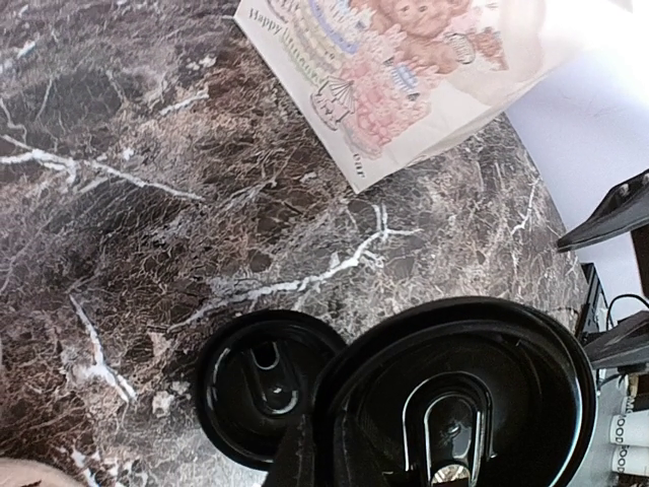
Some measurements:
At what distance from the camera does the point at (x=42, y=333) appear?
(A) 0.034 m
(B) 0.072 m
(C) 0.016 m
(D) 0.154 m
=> (D) 0.154 m
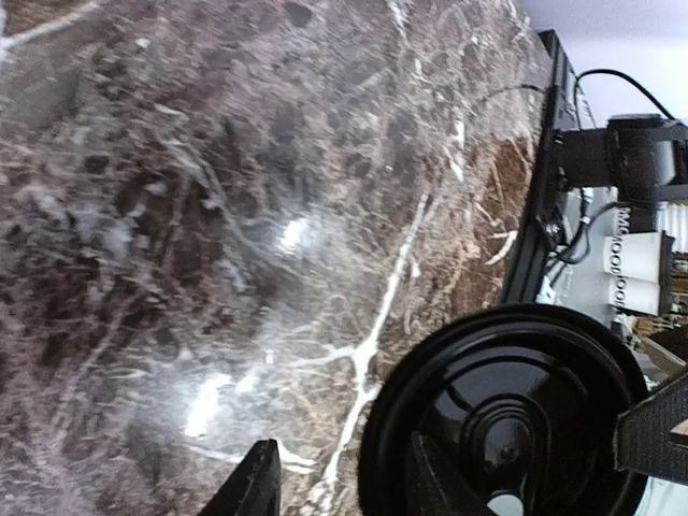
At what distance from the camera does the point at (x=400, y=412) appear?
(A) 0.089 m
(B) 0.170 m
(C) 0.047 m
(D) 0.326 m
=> (A) 0.089 m
